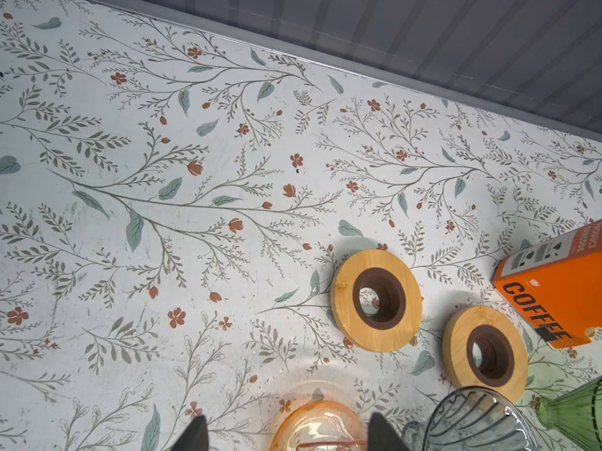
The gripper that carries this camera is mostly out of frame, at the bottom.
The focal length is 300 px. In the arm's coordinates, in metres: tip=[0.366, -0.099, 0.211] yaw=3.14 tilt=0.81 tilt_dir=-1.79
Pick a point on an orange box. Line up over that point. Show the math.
Orange box: at (561, 282)
Going straight down, the gripper lands at: (237, 390)
Offset right in the image ≈ 0.330 m
Offset up in the image ≈ 0.097 m
Image right, in the arm's axes = (cos(yaw), sin(yaw)) = (cos(3.14), sin(3.14)) = (-1.000, 0.002)
Image up, in the arm's axes = (-sin(yaw), cos(yaw)) = (-0.002, -1.000)
Move = offset right * image right + offset up * image up = 0.330 * (-1.000, 0.002) + 0.097 * (-0.002, -1.000) = (-0.330, -0.096) m
Target = tip + move = (0.366, -0.099) + (-0.330, -0.096) = (0.036, -0.195) m
Length of the move = sqrt((-0.330)^2 + (-0.096)^2) = 0.344 m
Already lined up (within 0.02 m)? 0.344 >= 0.02, so no
